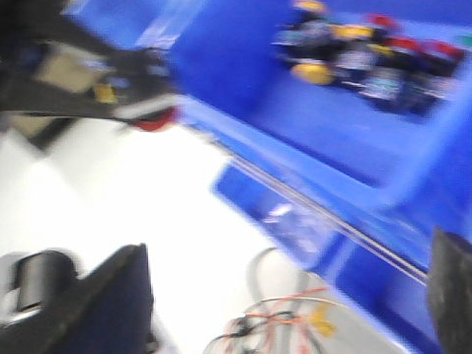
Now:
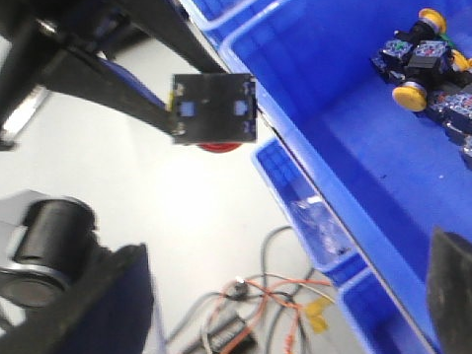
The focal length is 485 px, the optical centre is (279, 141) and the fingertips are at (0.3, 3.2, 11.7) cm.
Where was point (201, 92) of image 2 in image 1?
[127, 67]
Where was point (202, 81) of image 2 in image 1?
[125, 58]
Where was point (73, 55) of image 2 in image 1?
[18, 78]
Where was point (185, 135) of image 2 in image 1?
[122, 100]
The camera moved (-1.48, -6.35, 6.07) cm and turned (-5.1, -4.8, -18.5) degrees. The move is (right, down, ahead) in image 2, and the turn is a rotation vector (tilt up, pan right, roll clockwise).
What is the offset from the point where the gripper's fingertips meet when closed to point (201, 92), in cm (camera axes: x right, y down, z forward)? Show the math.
In image 1: (127, 67)
Lens distortion: small
With the camera's turn undone = (127, 67) rotated by (5.1, 4.8, 18.5) degrees = (205, -14)
Shift in y = -14 - 92 = -106 px
Pixels from centre = -14 - 141 = -155 px
Depth = (focal length * move down - pixels from centre * move ahead) / shift = (485 * (-6.35) - (-155) * 6.07) / (-106) = (-3079.75 - (-940.85)) / (-106) = -2138.9 / (-106) = 20.2 cm
Right of the camera = (x - centre x) * depth / focal length = (201 - 279) * 20.2 / 485 = -3.2 cm
Down from the camera = (y - centre y) * depth / focal length = (92 - 141) * 20.2 / 485 = -2.0 cm
From the fingertips = (right, down, depth) - fingertips = (-3.2, -2.0, 20.2) - (0.3, 3.2, 11.7) = (-3.5, -5.2, 8.5) cm
Between the fingers? no
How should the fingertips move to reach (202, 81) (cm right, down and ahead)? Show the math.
In image 1: (125, 58)
Lens distortion: small
With the camera's turn undone = (125, 58) rotated by (5.1, 4.8, 18.5) degrees = (206, -23)
Shift in y = -23 - 81 = -104 px
Pixels from centre = -23 - 141 = -164 px
Depth = (focal length * move down - pixels from centre * move ahead) / shift = (485 * (-6.35) - (-164) * 6.07) / (-104) = (-3079.75 - (-995.48)) / (-104) = -2084.27 / (-104) = 20.0 cm
Right of the camera = (x - centre x) * depth / focal length = (202 - 279) * 20.0 / 485 = -3.2 cm
Down from the camera = (y - centre y) * depth / focal length = (81 - 141) * 20.0 / 485 = -2.5 cm
From the fingertips = (right, down, depth) - fingertips = (-3.2, -2.5, 20.0) - (0.3, 3.2, 11.7) = (-3.5, -5.7, 8.3) cm
Between the fingers? no
